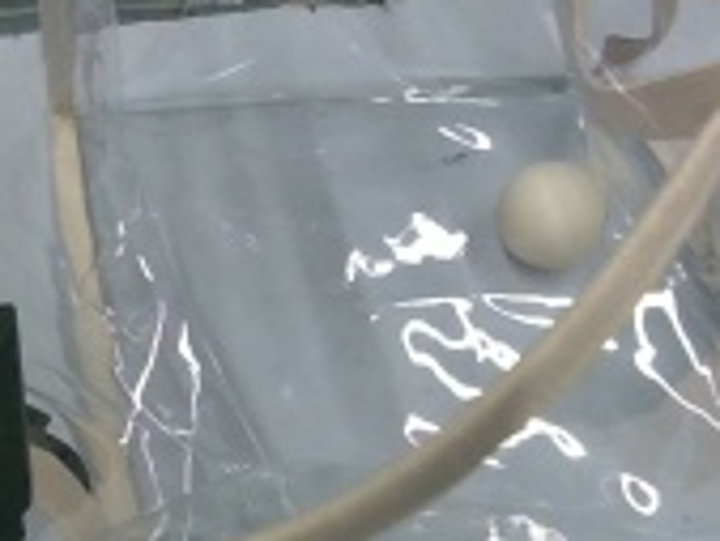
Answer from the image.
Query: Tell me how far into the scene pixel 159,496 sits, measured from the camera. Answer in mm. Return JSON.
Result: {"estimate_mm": 289}
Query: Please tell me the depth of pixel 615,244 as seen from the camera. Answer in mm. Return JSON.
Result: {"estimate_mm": 375}
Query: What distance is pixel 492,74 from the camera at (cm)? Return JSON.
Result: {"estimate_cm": 40.8}
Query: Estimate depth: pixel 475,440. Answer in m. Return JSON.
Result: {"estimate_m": 0.124}
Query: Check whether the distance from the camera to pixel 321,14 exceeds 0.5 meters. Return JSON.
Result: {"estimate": false}
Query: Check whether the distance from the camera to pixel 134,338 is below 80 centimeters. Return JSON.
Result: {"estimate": true}
